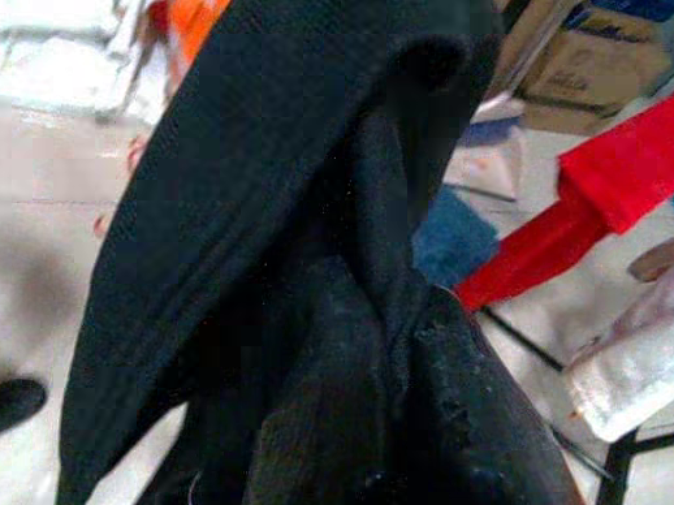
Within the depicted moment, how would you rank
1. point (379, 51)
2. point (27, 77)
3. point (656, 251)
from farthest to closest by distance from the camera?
point (27, 77) > point (656, 251) > point (379, 51)

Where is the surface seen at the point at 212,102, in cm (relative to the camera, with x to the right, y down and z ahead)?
(-2.0, -2.4, 8.5)

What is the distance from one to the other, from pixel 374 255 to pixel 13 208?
963mm

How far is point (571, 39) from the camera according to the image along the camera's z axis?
1.132 metres

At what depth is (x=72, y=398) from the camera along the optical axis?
0.106 m

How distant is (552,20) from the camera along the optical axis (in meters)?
1.022

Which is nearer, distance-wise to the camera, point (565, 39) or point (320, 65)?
point (320, 65)

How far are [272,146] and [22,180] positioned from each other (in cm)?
98.4

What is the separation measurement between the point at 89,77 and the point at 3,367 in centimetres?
57.7

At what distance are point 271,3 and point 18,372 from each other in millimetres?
839

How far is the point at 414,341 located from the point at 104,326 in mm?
58

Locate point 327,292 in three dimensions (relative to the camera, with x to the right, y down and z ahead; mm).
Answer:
(-1, 6, 80)

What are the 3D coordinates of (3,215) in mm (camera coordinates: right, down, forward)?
(-550, -61, 865)

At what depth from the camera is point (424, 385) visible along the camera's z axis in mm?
64

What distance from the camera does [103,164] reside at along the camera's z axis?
964 mm

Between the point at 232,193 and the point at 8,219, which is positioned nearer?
the point at 232,193

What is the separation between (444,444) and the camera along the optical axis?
0.187 ft

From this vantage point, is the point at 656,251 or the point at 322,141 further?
the point at 656,251

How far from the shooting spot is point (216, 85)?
8.5 centimetres

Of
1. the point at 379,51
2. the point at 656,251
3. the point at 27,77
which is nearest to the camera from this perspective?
the point at 379,51

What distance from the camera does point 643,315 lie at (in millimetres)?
608

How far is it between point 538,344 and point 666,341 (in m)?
0.548

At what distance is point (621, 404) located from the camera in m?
0.553
